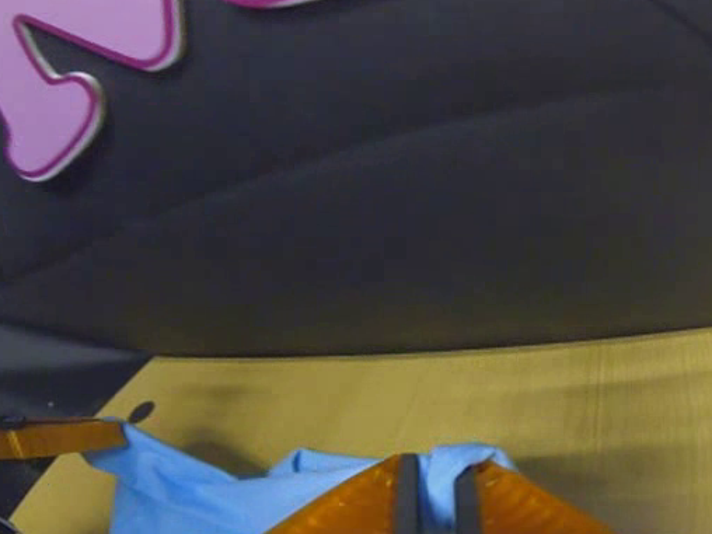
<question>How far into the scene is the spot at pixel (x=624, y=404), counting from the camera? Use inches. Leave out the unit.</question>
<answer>9.5</answer>
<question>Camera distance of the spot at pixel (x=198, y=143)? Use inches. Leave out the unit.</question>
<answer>9.2</answer>
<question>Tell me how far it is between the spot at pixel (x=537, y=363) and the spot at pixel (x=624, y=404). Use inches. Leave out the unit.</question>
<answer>3.5</answer>
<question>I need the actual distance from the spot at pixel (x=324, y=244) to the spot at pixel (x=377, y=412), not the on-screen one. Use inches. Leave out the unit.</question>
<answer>7.1</answer>
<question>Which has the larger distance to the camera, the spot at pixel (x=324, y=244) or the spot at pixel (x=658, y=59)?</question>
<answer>spot at pixel (x=324, y=244)</answer>
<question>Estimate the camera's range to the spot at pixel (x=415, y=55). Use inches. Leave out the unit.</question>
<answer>6.5</answer>
